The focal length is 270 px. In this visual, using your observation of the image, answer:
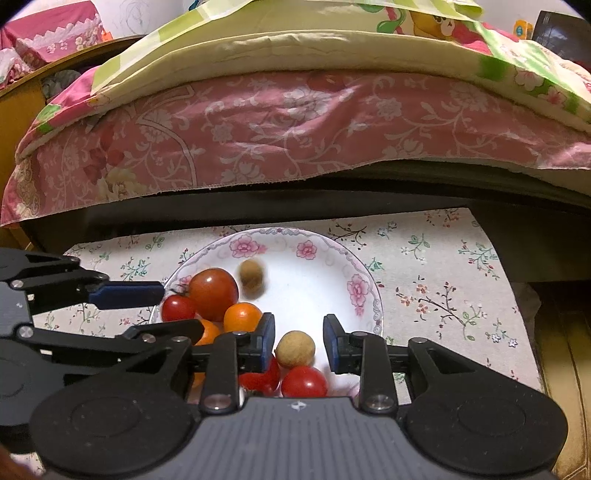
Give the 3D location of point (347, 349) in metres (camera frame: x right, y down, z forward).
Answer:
(0.018, 0.035, 0.099)

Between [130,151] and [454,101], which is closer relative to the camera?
[454,101]

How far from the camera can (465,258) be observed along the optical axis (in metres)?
0.23

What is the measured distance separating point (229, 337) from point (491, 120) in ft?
0.91

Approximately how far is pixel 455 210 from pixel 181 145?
0.29m

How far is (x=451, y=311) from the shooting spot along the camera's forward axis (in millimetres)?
203

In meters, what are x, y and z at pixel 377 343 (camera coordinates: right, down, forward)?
(0.027, 0.030, 0.089)

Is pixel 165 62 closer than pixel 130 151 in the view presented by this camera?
Yes

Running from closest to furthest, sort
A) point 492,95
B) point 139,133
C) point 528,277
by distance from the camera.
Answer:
point 492,95 → point 139,133 → point 528,277

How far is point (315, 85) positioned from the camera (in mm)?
213

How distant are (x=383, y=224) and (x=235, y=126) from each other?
0.17m

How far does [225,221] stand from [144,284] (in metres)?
0.15

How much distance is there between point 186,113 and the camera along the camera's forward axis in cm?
22.9

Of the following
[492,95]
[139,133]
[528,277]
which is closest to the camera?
[492,95]

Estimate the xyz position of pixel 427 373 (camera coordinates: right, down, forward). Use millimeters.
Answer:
(35, 33, 66)

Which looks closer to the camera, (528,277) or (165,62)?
(165,62)

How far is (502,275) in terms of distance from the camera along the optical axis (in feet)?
0.70

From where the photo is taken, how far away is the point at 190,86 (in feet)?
0.75

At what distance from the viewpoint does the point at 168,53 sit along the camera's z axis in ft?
0.64

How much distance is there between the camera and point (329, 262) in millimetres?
226

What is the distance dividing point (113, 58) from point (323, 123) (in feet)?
0.94

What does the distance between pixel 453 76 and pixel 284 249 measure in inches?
9.18

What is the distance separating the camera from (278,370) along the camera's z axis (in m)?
0.17
